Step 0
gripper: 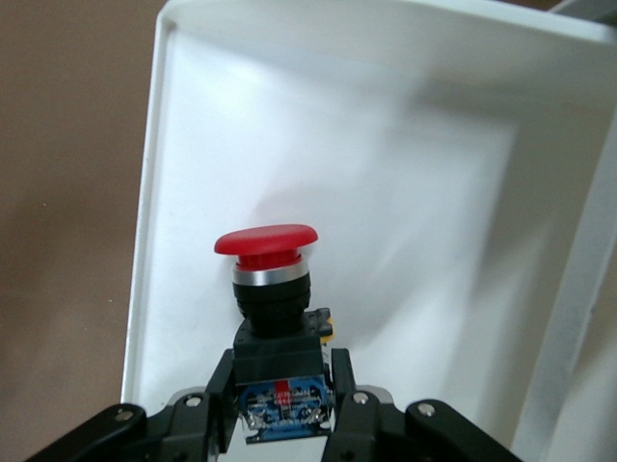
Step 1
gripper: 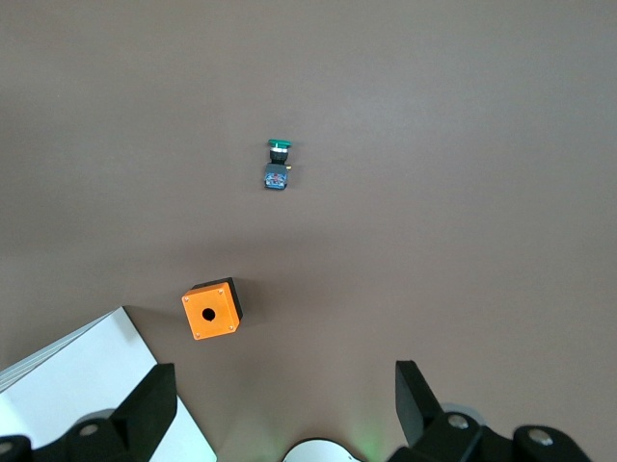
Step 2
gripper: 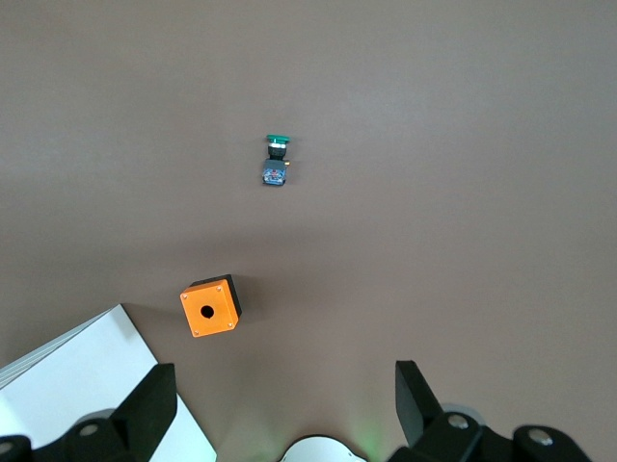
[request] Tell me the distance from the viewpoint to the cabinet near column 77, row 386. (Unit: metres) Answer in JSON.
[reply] {"answer_m": 0.493}
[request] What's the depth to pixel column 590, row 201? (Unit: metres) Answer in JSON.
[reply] {"answer_m": 0.617}
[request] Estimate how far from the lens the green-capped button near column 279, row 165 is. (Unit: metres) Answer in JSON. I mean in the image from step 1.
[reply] {"answer_m": 0.601}
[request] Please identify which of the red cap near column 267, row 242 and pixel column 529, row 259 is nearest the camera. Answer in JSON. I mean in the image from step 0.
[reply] {"answer": "red cap near column 267, row 242"}
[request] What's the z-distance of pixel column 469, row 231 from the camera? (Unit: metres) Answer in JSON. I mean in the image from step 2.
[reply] {"answer_m": 0.632}
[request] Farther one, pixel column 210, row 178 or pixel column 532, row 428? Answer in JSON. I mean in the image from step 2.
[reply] {"answer": "pixel column 210, row 178"}
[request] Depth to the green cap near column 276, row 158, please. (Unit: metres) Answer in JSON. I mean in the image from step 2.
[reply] {"answer_m": 0.602}
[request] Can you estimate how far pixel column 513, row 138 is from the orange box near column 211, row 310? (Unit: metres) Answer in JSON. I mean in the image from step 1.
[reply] {"answer_m": 0.571}
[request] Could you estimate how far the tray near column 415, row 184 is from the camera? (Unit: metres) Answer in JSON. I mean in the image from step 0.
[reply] {"answer_m": 0.162}
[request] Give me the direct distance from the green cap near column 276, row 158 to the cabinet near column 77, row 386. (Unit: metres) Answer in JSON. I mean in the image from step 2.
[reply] {"answer_m": 0.428}
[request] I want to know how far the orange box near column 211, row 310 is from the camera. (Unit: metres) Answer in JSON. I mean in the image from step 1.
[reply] {"answer_m": 0.614}
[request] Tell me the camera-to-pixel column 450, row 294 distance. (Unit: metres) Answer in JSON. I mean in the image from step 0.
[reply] {"answer_m": 0.167}
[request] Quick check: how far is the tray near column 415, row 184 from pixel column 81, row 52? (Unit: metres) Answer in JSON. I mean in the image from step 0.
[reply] {"answer_m": 0.281}
